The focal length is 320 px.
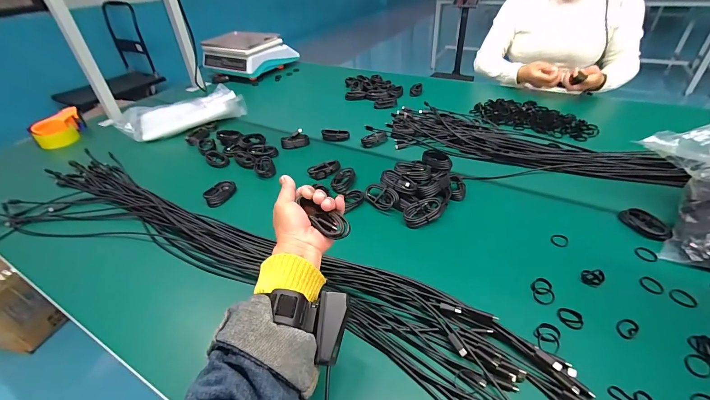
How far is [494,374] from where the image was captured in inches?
14.62

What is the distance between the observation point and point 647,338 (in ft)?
1.318

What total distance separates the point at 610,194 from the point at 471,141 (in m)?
0.306

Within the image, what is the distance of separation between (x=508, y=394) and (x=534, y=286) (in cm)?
17.0

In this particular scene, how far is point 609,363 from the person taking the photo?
1.253 ft

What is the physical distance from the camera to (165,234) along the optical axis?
621mm

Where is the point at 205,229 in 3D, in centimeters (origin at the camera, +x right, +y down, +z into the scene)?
(-26.1, 5.2, 56.0)

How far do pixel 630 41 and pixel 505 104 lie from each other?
0.562 metres

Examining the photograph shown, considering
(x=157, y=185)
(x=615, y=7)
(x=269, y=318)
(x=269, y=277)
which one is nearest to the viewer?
(x=269, y=318)

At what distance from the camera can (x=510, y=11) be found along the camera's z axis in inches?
47.62

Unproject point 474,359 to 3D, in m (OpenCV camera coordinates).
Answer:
(0.142, 0.188, 0.379)

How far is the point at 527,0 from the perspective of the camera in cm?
116.7

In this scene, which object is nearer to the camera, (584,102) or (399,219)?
(399,219)

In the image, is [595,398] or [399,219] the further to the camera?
[399,219]

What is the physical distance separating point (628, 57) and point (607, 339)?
114.3 cm

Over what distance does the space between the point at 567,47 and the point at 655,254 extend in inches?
37.25

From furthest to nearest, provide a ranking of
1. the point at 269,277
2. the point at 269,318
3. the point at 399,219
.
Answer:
the point at 399,219 → the point at 269,277 → the point at 269,318

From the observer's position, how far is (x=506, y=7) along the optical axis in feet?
4.016

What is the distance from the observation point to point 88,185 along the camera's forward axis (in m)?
0.766

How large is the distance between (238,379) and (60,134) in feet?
3.715

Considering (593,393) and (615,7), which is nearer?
(593,393)

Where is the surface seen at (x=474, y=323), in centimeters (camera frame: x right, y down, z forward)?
(15.6, 16.2, 41.9)

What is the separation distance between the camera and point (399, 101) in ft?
3.566
